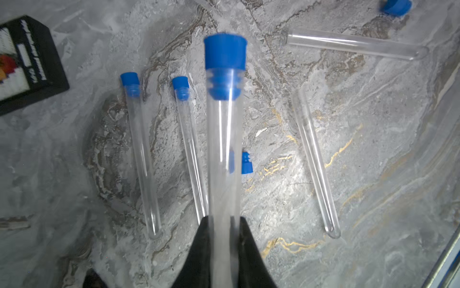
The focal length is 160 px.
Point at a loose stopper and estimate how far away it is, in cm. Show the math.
Location: (246, 163)
Edge pixels: (247, 152), (247, 173)
Span in pixels = 173 - 152 = 21 px
Real span: about 2.1 cm
Depth = focal length * real span / span in pixels = 160 * 2.1 / 21 = 16.0 cm
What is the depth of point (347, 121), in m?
0.178
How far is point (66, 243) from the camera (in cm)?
17.2
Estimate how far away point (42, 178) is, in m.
0.172
